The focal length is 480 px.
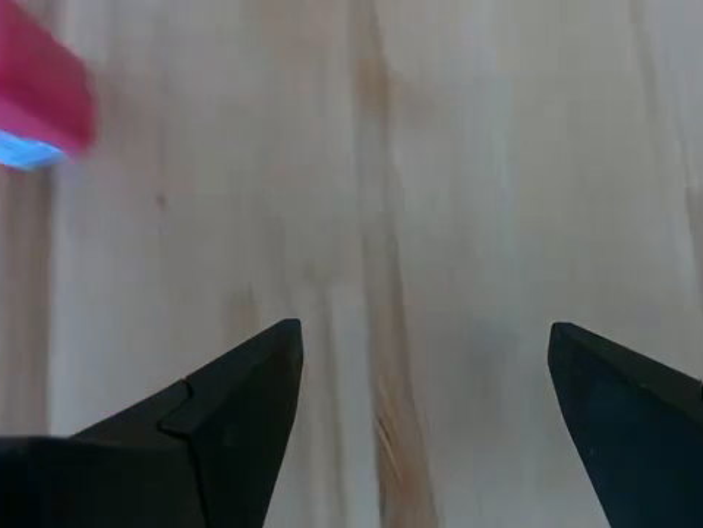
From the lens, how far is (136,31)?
0.148m

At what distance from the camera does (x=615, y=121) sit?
135 millimetres

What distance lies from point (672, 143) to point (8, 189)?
194 millimetres

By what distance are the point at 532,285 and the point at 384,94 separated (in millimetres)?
70

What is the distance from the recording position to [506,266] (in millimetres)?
131

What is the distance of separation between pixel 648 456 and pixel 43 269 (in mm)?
152

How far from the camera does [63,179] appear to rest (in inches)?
5.61

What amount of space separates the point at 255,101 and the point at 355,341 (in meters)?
0.076

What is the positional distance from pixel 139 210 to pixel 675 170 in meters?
0.156

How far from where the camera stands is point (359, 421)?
127 millimetres

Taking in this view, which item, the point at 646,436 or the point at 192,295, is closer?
the point at 646,436

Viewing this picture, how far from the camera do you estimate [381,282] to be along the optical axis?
0.132 meters

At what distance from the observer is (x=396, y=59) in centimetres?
14.2

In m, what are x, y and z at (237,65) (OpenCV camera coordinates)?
(-0.034, -0.059, 0.145)

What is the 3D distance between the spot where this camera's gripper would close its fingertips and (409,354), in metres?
0.021

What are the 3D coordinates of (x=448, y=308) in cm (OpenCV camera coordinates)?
(2.7, 1.2, 13.0)

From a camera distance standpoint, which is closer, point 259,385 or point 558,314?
point 259,385

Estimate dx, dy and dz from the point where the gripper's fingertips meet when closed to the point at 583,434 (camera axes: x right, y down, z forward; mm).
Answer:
(28, 13, -20)

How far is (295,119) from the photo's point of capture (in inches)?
5.55

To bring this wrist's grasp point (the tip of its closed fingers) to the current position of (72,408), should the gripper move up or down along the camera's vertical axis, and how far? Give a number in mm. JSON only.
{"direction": "down", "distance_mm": 19}

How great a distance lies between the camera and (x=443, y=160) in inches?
5.37

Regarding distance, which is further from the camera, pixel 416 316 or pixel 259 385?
pixel 416 316

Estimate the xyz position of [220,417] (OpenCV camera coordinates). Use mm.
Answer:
(-18, 21, 67)

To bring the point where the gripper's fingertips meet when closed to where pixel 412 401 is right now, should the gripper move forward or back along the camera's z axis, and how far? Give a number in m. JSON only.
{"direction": "forward", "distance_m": 0.019}

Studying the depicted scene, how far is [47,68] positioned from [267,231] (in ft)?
0.225
